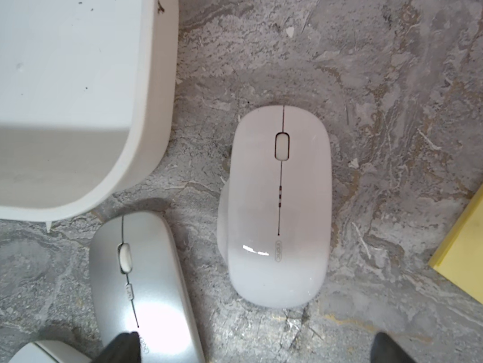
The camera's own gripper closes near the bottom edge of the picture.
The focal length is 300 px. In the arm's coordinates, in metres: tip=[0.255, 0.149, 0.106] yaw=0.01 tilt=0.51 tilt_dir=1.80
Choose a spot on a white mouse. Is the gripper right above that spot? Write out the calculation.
White mouse: pixel (273, 226)
Spot straight below the gripper: (273, 280)
Error right in the image ≈ 0.001 m
Error up in the image ≈ 0.028 m
Image right, in the arm's axes = (cos(yaw), sin(yaw)) = (cos(0.01), sin(0.01)) = (1.000, 0.010)
Image up, in the arm's axes = (-sin(yaw), cos(yaw)) = (-0.010, 1.000)
Move = error right * image right + error up * image up = 0.001 * (1.000, 0.010) + 0.028 * (-0.010, 1.000) = (0.001, 0.028) m
Target = tip + move = (0.255, 0.149) + (0.001, 0.028) = (0.256, 0.177) m
Distance to move = sqrt(0.001^2 + 0.028^2) = 0.028 m
Lined up (within 0.02 m)? 0.028 >= 0.02, so no
